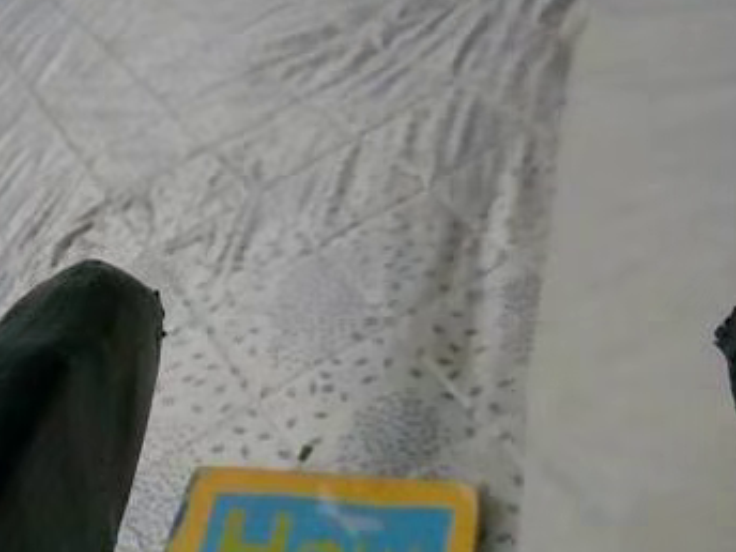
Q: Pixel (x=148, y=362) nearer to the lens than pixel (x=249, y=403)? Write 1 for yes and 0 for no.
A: 1
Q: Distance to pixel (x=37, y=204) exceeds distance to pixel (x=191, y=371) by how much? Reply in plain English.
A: The extra depth of pixel (x=37, y=204) over pixel (x=191, y=371) is 8.4in.
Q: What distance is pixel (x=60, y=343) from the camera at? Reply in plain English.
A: Measured from the camera, pixel (x=60, y=343) is 3.1in away.
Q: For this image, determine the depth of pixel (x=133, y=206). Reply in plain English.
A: The camera depth at pixel (x=133, y=206) is 29.5in.
